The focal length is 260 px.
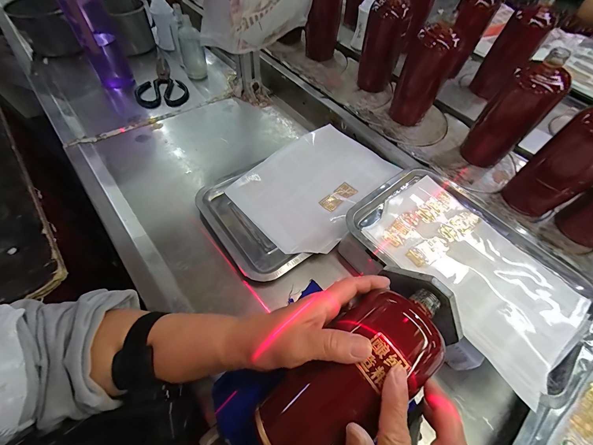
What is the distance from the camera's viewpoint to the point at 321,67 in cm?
67.0

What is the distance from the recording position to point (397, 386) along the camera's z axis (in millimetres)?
187

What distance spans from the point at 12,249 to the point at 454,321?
0.544 meters

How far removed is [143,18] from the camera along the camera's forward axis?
25.32 inches

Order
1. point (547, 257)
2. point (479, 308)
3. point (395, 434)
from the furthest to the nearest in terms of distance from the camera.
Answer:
point (547, 257)
point (479, 308)
point (395, 434)

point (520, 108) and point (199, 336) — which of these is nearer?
point (199, 336)

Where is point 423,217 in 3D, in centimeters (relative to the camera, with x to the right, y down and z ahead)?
(19.2, -0.7, 39.6)

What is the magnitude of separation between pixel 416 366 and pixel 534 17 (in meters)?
0.706

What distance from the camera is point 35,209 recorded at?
1.236 ft

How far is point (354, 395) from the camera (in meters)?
0.205

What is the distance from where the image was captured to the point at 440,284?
25.1cm

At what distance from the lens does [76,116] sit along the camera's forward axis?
74.5 centimetres

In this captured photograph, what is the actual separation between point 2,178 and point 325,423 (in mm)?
541

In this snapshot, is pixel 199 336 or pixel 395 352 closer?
pixel 395 352

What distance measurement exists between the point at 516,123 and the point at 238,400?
56.3cm

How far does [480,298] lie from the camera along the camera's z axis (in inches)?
12.99

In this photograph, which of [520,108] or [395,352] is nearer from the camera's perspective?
[395,352]

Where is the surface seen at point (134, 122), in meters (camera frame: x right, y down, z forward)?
(-0.323, -0.200, 0.524)

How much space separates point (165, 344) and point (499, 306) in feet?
1.255

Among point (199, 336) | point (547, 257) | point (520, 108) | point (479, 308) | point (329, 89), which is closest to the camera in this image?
point (199, 336)

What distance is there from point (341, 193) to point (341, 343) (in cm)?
31.3

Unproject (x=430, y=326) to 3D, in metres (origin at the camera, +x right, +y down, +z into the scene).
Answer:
(0.120, 0.093, 0.235)

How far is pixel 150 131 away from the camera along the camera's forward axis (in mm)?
528
